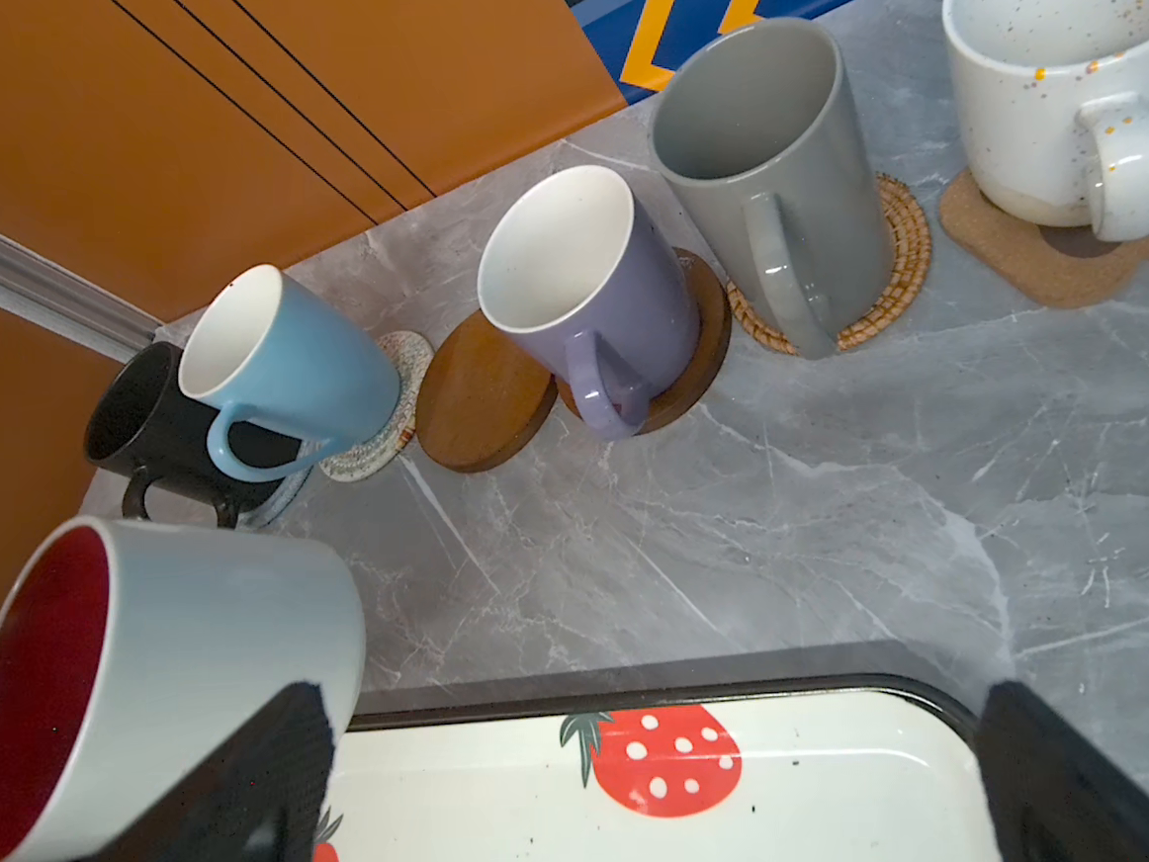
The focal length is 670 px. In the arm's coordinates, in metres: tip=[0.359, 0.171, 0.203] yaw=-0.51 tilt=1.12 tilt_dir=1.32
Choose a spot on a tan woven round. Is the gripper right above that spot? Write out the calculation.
Tan woven round: at (905, 214)
Where the gripper would land: (906, 772)
Error right in the image ≈ 0.047 m
Error up in the image ≈ 0.226 m
Image right, in the arm's axes = (cos(yaw), sin(yaw)) = (cos(-0.51), sin(-0.51)) = (0.873, -0.488)
Image up, in the arm's axes = (-sin(yaw), cos(yaw)) = (0.488, 0.873)
Move = error right × image right + error up × image up = 0.047 × (0.873, -0.488) + 0.226 × (0.488, 0.873) = (0.151, 0.174) m
Goal = tip + move = (0.359, 0.171) + (0.151, 0.174) = (0.510, 0.345) m
Length of the move = √(0.151² + 0.174²) = 0.230 m
Lined up (within 0.02 m)? 0.230 ≥ 0.02, so no
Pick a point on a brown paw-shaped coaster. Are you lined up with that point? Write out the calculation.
Brown paw-shaped coaster: at (1063, 267)
Where the gripper would land: (906, 772)
Error right in the image ≈ 0.102 m
Error up in the image ≈ 0.170 m
Image right, in the arm's axes = (cos(yaw), sin(yaw)) = (cos(-0.51), sin(-0.51)) = (0.873, -0.488)
Image up, in the arm's axes = (-sin(yaw), cos(yaw)) = (0.488, 0.873)
Move = error right × image right + error up × image up = 0.102 × (0.873, -0.488) + 0.170 × (0.488, 0.873) = (0.172, 0.099) m
Goal = tip + move = (0.359, 0.171) + (0.172, 0.099) = (0.531, 0.270) m
Length of the move = √(0.172² + 0.099²) = 0.198 m
Lined up (within 0.02 m)? 0.198 ≥ 0.02, so no
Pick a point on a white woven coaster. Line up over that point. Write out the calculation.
White woven coaster: at (403, 345)
Where the gripper would land: (906, 772)
Error right in the image ≈ -0.301 m
Error up in the image ≈ 0.256 m
Image right, in the arm's axes = (cos(yaw), sin(yaw)) = (cos(-0.51), sin(-0.51)) = (0.873, -0.488)
Image up, in the arm's axes = (-sin(yaw), cos(yaw)) = (0.488, 0.873)
Move = error right × image right + error up × image up = -0.301 × (0.873, -0.488) + 0.256 × (0.488, 0.873) = (-0.138, 0.370) m
Goal = tip + move = (0.359, 0.171) + (-0.138, 0.370) = (0.221, 0.541) m
Length of the move = √((-0.138)² + 0.370²) = 0.395 m
Lined up already (within 0.02 m)? 0.395 ≥ 0.02, so no
